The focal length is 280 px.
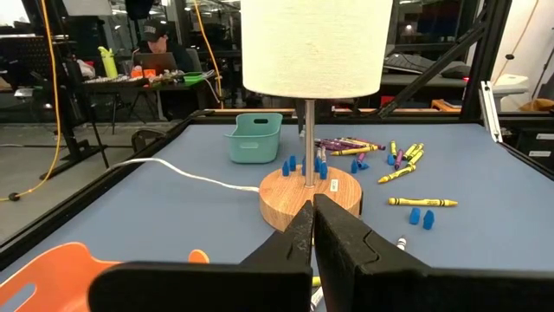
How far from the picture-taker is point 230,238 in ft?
1.128

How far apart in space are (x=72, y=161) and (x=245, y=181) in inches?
110.14

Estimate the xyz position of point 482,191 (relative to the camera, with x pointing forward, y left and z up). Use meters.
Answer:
(0.420, -0.308, -0.049)

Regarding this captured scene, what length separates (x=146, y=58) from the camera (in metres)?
2.397

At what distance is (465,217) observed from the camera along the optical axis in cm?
36.3

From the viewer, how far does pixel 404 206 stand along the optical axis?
1.284ft

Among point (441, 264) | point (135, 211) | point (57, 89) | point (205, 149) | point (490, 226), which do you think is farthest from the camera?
point (57, 89)

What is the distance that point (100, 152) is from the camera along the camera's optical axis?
9.293ft

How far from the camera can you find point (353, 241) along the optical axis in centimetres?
6.7

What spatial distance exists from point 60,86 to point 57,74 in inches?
3.39

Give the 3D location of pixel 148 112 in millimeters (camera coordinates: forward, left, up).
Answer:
(3651, 1710, 608)

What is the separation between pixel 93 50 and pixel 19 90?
2.858ft

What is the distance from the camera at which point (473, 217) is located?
36.5 centimetres

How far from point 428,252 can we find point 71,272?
36.5 cm

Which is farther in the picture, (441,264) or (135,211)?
(135,211)

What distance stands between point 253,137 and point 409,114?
1.562 feet

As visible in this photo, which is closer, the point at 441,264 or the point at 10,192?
the point at 441,264

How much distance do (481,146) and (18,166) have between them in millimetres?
3400

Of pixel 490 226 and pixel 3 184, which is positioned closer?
pixel 490 226

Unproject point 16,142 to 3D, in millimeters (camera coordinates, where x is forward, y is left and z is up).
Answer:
(3064, 2907, 179)

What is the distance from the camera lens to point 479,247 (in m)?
0.316

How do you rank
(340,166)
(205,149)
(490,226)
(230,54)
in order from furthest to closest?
1. (230,54)
2. (205,149)
3. (340,166)
4. (490,226)

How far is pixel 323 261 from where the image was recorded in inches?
3.39
